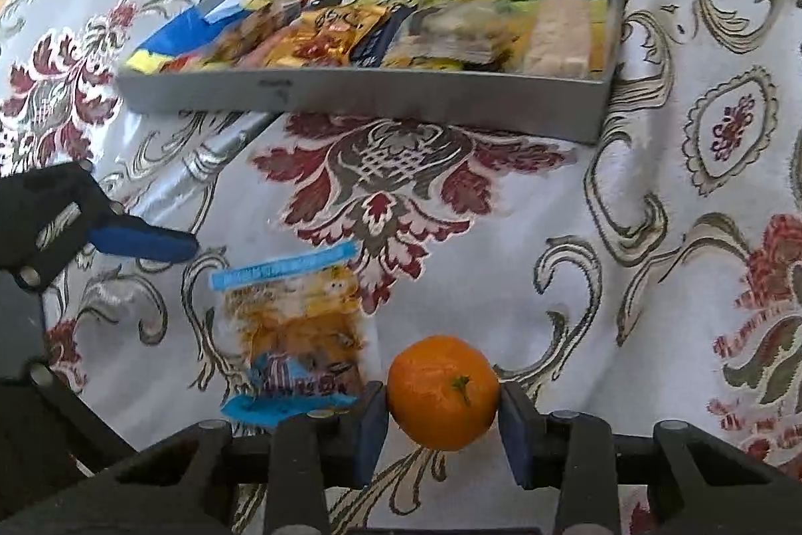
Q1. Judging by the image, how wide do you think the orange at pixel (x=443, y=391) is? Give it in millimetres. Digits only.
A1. 32

